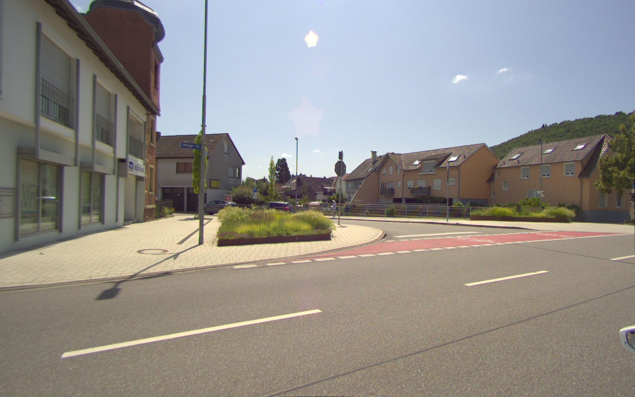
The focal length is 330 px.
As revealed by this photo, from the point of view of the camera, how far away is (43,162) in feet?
32.3

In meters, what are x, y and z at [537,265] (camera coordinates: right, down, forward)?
(5.24, 1.48, 7.84)

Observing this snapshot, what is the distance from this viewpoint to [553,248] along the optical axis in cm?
1047

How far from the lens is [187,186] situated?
4015 cm

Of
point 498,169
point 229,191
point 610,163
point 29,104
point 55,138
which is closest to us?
point 29,104

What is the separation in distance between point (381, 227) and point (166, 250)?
11.5 meters

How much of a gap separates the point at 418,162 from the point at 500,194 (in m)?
12.3

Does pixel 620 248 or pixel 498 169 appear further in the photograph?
pixel 498 169

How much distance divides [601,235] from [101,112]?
73.3ft

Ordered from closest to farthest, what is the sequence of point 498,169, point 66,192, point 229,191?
point 66,192, point 229,191, point 498,169

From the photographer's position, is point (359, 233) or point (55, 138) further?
point (359, 233)

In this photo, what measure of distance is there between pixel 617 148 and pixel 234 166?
139 ft

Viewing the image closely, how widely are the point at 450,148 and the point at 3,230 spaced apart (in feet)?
168

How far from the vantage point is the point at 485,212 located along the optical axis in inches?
1022

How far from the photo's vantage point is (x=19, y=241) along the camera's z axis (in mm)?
8141

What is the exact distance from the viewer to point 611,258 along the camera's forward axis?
29.5ft

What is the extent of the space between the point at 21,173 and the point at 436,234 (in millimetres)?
14721

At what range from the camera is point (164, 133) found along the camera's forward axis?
44872 millimetres

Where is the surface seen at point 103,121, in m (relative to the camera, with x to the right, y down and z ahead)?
(-8.34, -2.94, 12.54)

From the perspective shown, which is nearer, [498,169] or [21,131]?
[21,131]

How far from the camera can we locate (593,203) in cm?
3627

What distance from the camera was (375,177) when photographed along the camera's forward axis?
207ft

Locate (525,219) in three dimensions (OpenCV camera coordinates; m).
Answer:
(14.79, 1.30, 23.49)
